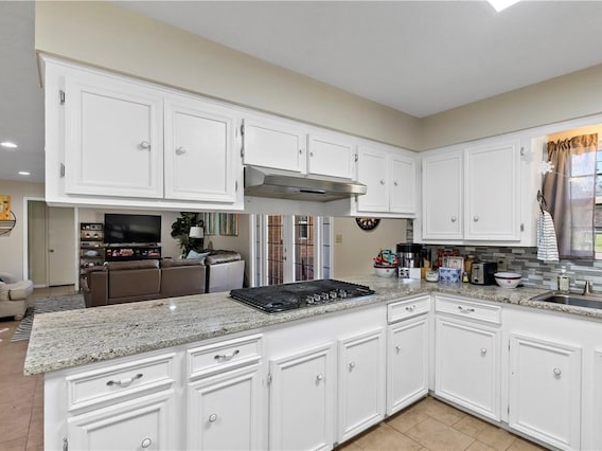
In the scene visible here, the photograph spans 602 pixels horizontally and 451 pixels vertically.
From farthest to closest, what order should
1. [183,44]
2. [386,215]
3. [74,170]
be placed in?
[386,215] → [183,44] → [74,170]

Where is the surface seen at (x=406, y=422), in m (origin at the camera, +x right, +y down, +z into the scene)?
(0.75, 1.41, 2.24)

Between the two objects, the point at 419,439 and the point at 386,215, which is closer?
the point at 419,439

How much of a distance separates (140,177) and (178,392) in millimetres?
1066

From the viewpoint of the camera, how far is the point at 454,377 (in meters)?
2.40

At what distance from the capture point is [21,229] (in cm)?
695

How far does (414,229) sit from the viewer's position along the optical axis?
311 centimetres

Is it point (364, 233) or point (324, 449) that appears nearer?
point (324, 449)

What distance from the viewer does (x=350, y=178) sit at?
2.54 meters

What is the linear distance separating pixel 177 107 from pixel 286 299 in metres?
1.26

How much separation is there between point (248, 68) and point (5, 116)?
8.94 ft

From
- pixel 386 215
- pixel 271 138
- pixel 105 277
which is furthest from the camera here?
pixel 105 277

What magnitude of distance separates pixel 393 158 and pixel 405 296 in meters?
1.27

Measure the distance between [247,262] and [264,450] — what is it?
173 centimetres

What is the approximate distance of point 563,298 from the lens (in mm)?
2226

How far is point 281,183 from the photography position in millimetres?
1932

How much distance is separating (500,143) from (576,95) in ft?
1.72

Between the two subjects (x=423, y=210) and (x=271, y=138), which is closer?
(x=271, y=138)

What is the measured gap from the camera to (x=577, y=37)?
1.75 meters

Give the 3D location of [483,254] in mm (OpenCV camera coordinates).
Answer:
(1688, 268, 2878)

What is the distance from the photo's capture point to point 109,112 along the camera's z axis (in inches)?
63.0

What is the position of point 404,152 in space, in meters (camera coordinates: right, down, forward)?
(0.98, -0.69, 2.98)

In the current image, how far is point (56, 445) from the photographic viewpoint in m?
1.15
